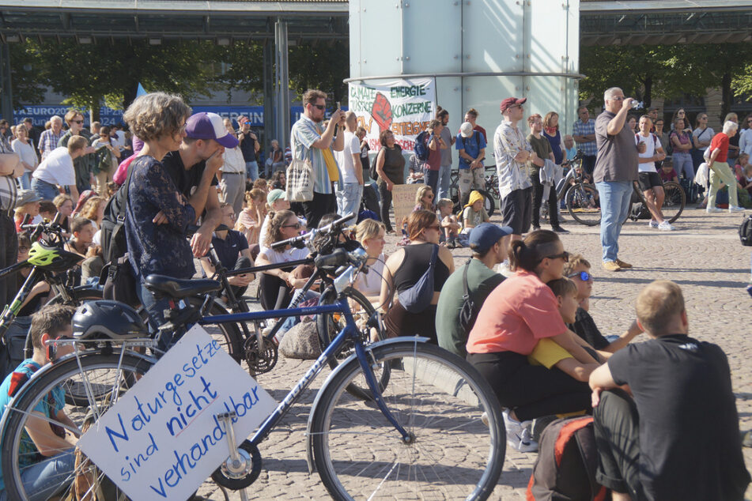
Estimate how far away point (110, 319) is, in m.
3.672
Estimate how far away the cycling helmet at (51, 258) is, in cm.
528.5
